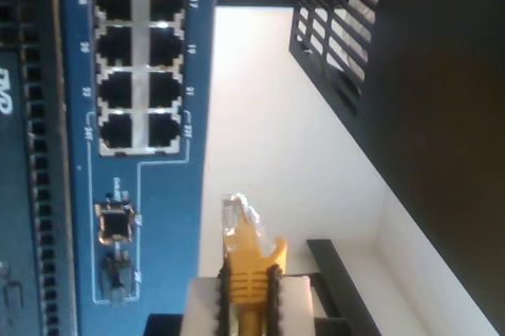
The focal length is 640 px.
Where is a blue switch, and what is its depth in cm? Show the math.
Position in the image: (163, 219)
Opposite edges: (72, 152), (204, 152)
Size in pixels = 204 - 72 = 132 px
Physical size ≈ 4.3 cm
Distance = focal length · physical size / size in pixels = 640 · 4.3 / 132 = 20.8 cm
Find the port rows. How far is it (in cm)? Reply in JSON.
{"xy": [136, 60], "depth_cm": 19.8}
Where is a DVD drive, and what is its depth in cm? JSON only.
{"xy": [0, 82], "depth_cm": 17.9}
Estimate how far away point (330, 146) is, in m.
3.055
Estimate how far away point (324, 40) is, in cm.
57.8
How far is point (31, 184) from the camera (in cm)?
19.7
